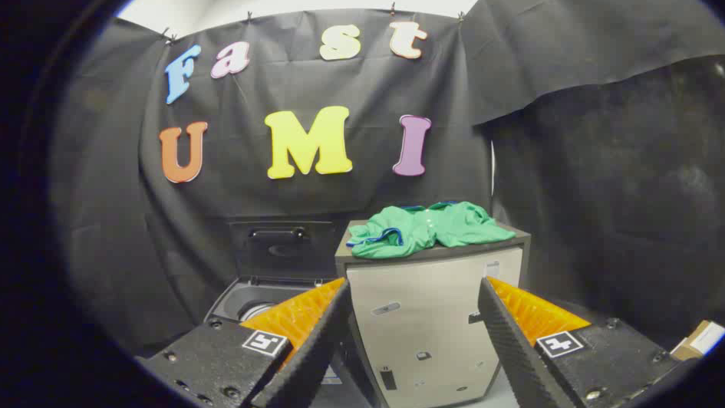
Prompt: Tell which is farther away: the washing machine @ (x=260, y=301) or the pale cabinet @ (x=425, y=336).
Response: the washing machine

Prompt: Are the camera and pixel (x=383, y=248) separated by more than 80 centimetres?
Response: nope

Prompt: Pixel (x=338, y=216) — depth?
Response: 105.2 centimetres

